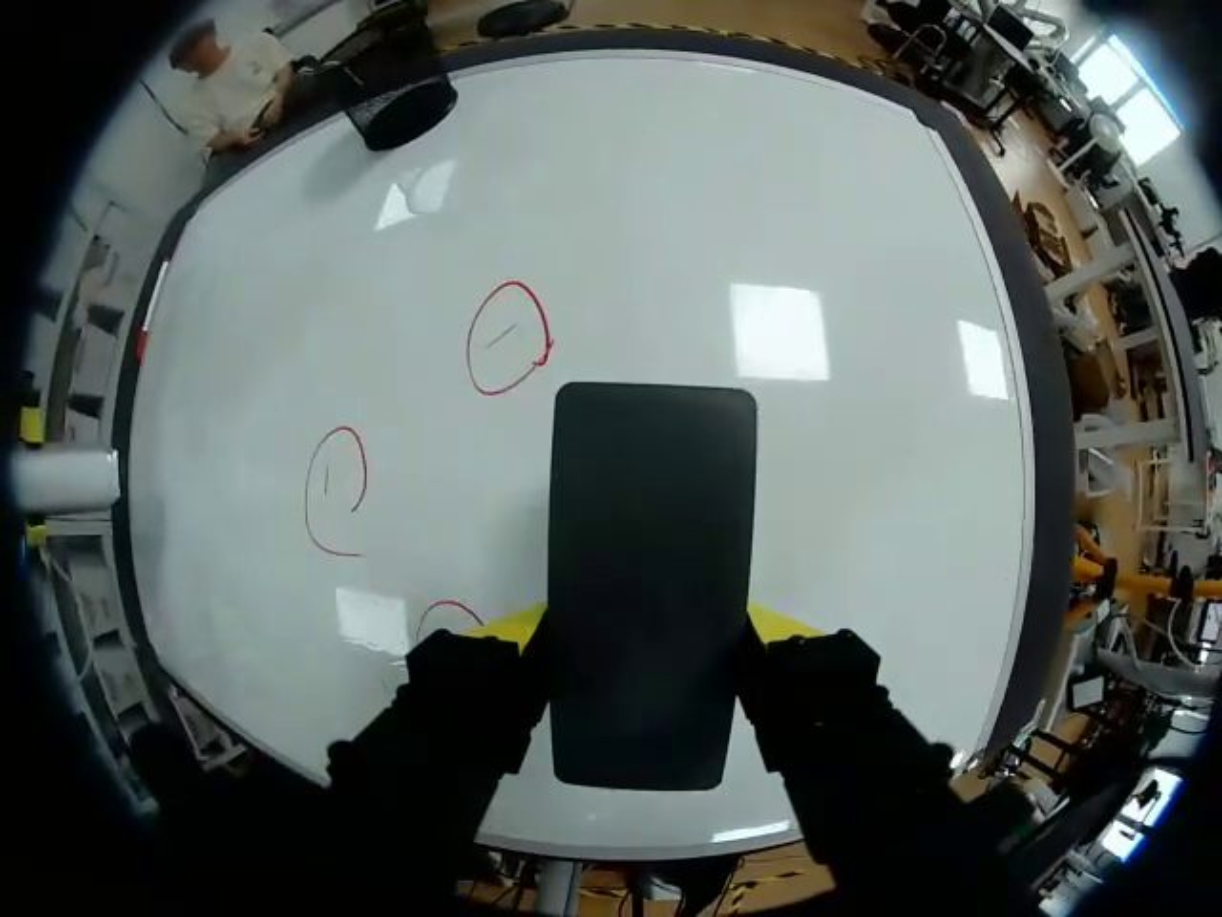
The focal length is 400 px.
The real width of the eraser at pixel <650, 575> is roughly 4.9 cm.
